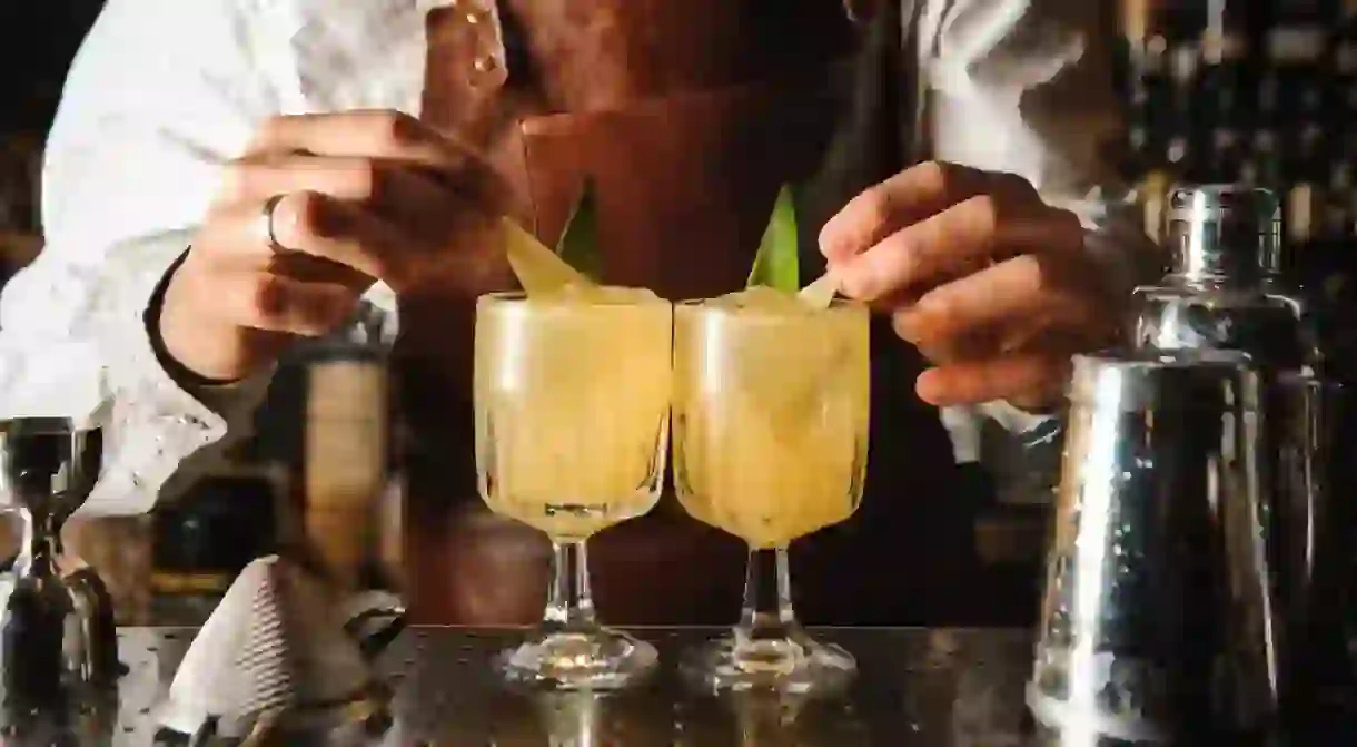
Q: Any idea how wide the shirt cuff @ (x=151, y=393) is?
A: ~67mm
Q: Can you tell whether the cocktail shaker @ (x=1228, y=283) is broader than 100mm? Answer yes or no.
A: no
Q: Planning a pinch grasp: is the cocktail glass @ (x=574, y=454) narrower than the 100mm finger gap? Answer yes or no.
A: yes
